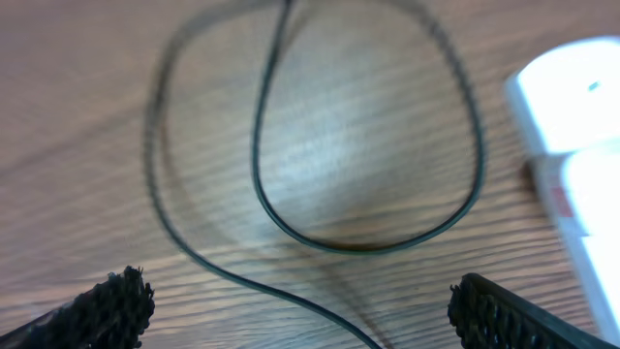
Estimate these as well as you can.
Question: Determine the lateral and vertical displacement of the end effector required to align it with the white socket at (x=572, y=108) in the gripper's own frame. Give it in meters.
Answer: right 0.158 m; up 0.029 m

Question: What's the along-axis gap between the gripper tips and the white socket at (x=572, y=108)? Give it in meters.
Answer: 0.115 m

